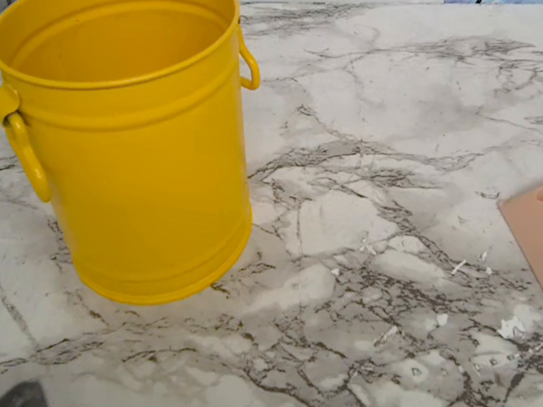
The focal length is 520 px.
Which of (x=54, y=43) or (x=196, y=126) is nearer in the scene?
(x=196, y=126)

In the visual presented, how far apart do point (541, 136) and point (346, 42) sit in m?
0.16

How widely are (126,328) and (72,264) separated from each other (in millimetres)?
46

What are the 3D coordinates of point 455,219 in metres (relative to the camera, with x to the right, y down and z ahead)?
(0.100, 0.006, 0.283)

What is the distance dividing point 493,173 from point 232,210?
0.524ft

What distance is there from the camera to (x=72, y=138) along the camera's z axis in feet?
0.62

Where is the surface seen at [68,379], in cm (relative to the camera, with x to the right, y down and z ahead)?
(-8.2, 6.5, 23.5)

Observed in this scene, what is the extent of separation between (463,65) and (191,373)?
11.09 inches

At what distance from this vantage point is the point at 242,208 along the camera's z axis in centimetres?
26.1

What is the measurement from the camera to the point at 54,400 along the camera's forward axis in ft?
0.76

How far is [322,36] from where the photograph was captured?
16.23 inches

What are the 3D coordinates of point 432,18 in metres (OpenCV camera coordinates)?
(0.142, -0.151, 0.430)

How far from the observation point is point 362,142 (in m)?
0.33

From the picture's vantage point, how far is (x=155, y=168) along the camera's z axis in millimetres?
204

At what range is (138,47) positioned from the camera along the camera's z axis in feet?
0.82

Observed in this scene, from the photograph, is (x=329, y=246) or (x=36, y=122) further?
(x=329, y=246)

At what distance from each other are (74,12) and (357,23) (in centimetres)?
26.3

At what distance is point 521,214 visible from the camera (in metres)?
0.27

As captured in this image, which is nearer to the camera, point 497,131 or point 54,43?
point 54,43

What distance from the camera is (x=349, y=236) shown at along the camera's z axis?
279mm

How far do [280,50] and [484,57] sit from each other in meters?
0.16

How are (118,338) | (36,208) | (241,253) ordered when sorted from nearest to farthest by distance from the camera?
1. (118,338)
2. (241,253)
3. (36,208)

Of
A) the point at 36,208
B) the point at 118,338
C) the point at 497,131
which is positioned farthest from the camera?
the point at 497,131
